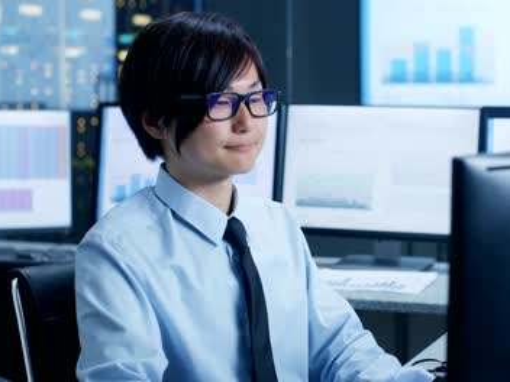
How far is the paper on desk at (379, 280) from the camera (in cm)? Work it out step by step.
Edges: (320, 274), (437, 278)
Actual size ≈ 31.2 cm
Size in pixels = √((437 − 320)² + (278 − 274)²) = 117 px
Focal length ≈ 1070 px
Distance = focal length × actual size ÷ size in pixels = 1070 × 31.2 ÷ 117 = 285.3 cm
